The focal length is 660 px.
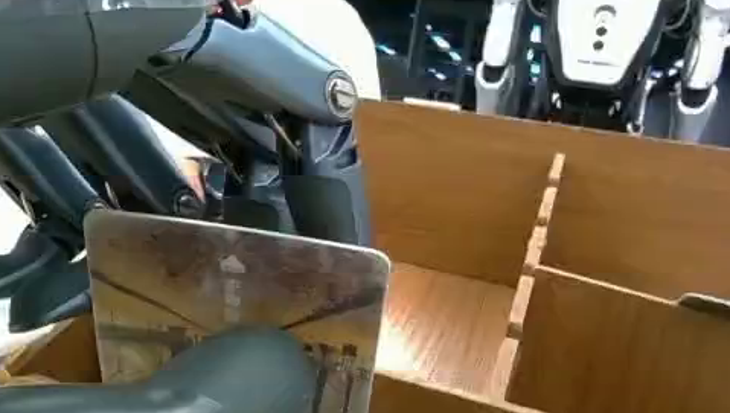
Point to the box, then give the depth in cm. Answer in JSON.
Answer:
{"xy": [712, 363], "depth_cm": 15.6}

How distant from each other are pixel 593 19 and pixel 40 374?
200.9 cm

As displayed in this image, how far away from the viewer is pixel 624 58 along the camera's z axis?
1.92 meters

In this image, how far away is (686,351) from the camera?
15.7 centimetres

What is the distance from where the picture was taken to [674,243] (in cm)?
23.0

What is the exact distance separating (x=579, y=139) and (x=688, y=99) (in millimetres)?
1920

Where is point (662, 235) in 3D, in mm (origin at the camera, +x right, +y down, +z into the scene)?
(100, 10, 231)

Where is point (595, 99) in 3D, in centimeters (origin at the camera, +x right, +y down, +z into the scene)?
(67.7, -31.6, 202.5)

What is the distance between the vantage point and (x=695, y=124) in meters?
1.95

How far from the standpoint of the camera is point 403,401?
140 millimetres

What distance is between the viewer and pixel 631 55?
75.29 inches

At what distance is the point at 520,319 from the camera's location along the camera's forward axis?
0.16 metres

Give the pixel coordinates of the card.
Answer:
[232,317]

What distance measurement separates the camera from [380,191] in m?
0.26

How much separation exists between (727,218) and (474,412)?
0.14 meters
